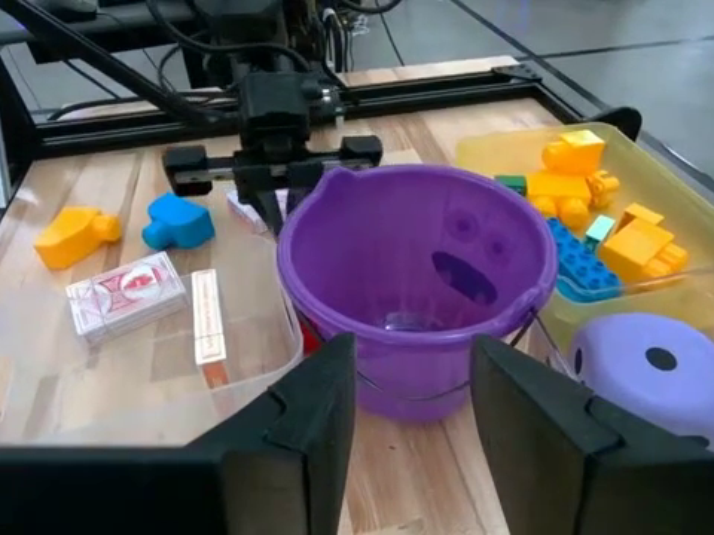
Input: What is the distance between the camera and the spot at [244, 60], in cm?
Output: 40.0 centimetres.
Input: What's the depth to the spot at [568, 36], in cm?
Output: It's roughly 354.9 centimetres from the lens.
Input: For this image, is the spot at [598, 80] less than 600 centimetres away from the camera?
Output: yes
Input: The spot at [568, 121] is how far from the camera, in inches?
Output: The camera is 26.4 inches from the spot at [568, 121].
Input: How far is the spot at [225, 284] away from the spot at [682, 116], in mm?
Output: Around 2933 millimetres.
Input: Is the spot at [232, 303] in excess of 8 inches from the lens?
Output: yes
